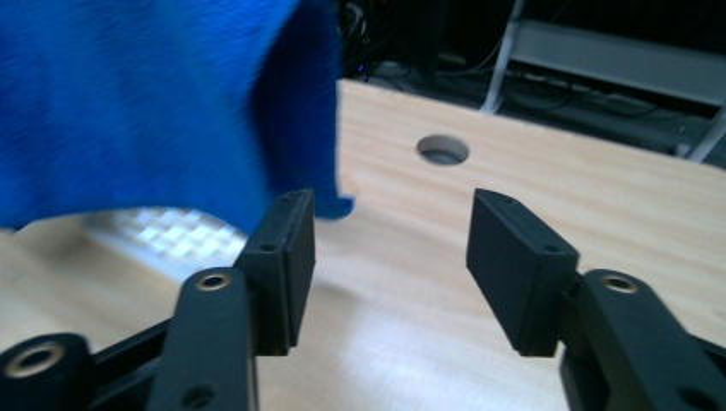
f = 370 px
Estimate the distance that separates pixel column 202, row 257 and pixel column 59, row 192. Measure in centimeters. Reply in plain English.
I get 8.4 cm.

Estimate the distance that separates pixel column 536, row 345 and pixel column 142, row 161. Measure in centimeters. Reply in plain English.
I get 19.9 cm.

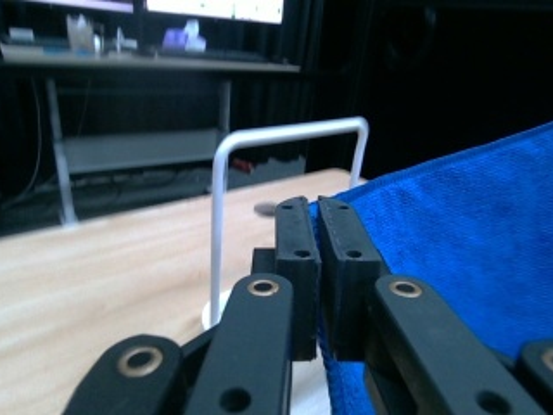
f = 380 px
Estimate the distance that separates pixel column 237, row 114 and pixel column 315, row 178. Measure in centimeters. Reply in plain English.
I get 179.7 cm.

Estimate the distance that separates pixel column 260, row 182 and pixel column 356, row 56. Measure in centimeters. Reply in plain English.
I get 105.0 cm.

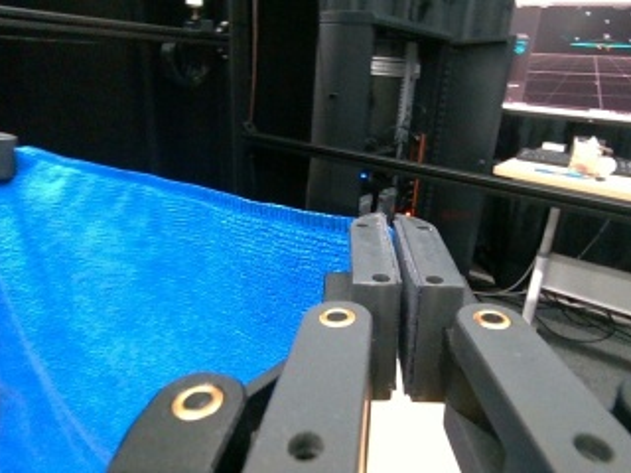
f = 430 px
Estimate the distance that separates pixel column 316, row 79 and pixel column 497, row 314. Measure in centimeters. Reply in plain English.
I get 147.4 cm.

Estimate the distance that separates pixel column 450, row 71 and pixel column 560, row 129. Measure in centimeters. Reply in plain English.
I get 52.8 cm.

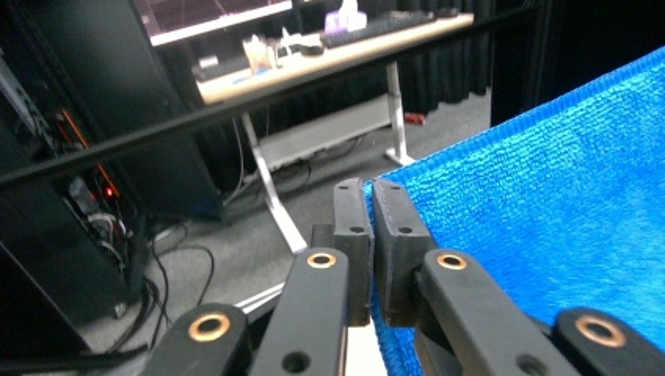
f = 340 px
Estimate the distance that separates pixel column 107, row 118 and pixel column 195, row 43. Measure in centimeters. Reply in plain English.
I get 50.8 cm.

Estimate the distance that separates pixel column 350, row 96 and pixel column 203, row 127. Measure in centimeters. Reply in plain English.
I get 131.4 cm.

